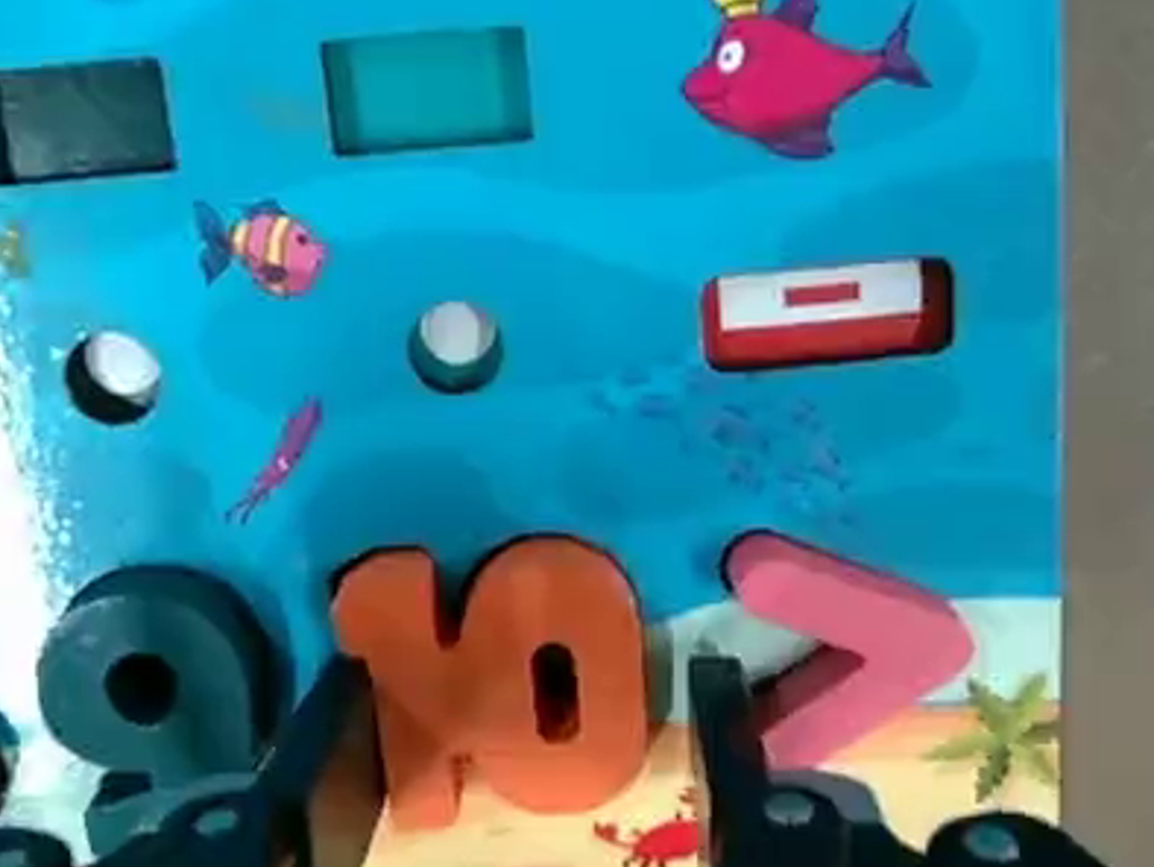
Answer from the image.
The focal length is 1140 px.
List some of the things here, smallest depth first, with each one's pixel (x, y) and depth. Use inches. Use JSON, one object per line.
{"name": "red minus sign block", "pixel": [880, 309], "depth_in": 6.1}
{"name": "orange number ten", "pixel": [540, 689], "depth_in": 6.2}

